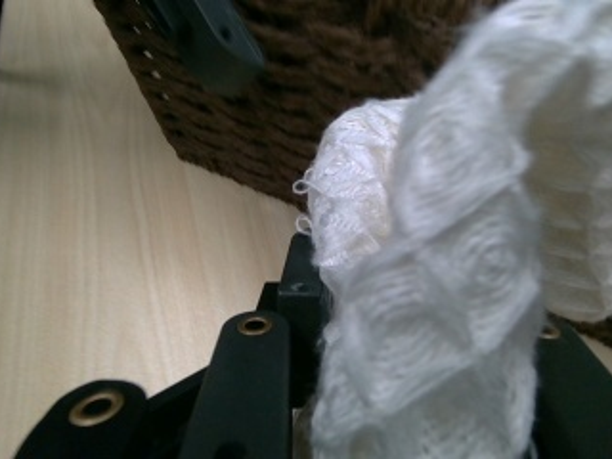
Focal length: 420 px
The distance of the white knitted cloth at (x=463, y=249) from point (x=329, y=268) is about 2.5 cm.
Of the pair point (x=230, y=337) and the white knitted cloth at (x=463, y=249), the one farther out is point (x=230, y=337).
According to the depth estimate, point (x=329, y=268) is 7.2 cm from the camera.
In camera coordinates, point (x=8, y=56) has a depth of 28.9 cm.
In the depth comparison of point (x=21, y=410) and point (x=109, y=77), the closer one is point (x=21, y=410).
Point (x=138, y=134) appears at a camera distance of 24.2 cm.
